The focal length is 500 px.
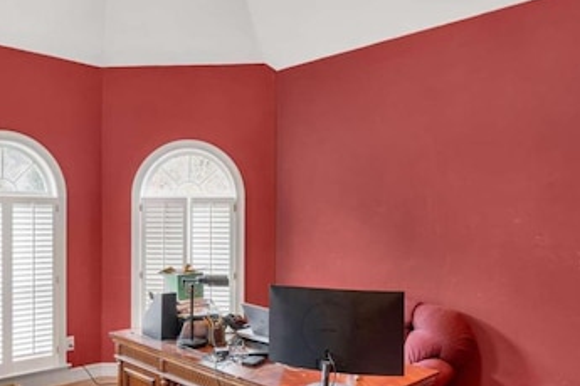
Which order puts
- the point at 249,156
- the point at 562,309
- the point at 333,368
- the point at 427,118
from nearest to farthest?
the point at 333,368, the point at 562,309, the point at 427,118, the point at 249,156

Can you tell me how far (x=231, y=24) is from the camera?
4670mm

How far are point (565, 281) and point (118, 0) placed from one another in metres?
4.12

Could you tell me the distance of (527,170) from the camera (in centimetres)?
373

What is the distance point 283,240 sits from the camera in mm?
4988

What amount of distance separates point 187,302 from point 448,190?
2163 mm

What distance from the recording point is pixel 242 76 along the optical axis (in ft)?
16.4

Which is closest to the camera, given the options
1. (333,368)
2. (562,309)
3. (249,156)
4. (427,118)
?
(333,368)

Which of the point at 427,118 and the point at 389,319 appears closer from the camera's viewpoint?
the point at 389,319

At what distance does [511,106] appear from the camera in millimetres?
3810

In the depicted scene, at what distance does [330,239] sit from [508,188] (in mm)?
1493

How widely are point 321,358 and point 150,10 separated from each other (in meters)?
3.60

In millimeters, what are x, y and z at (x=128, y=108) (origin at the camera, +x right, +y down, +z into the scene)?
(-1609, -841, 4840)

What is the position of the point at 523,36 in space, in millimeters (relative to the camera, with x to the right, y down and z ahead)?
(1541, -1053, 3783)

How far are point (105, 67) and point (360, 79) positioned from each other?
245 centimetres

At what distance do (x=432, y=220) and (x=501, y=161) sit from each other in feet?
2.08

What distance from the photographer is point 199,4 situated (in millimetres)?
4498

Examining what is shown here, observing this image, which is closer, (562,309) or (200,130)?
(562,309)

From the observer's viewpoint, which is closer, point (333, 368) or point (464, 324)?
point (333, 368)

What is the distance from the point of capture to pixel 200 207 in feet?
15.9

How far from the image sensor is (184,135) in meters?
4.87

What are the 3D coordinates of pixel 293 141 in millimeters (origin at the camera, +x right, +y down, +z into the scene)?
(3, -487, 4955)

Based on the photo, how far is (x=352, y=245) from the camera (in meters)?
4.52
